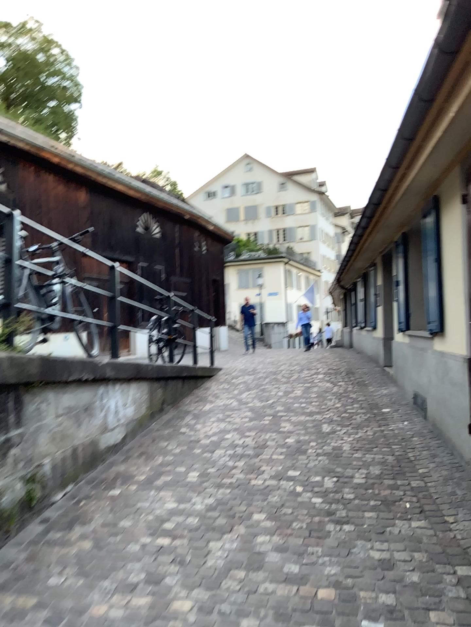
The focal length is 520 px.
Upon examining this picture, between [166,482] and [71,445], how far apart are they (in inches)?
30.9

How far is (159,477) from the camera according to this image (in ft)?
13.4

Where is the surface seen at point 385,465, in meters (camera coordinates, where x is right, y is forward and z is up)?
(1.21, 4.20, -1.28)

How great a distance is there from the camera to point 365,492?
366 centimetres

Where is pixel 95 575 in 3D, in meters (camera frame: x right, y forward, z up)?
(-0.71, 2.68, -1.38)

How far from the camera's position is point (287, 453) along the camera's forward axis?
461cm

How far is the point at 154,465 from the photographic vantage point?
439cm

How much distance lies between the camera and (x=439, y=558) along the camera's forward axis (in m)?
2.78

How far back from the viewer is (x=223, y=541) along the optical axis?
9.90 ft

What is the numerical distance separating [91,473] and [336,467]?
199 centimetres

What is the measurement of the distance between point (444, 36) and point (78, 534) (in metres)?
3.42

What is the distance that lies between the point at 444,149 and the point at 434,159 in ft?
0.78

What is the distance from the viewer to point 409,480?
3863 millimetres

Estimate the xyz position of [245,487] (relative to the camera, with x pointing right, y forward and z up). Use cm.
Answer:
(8, 382, -132)

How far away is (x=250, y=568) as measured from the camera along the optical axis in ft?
8.95

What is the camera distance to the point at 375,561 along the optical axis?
9.06 feet
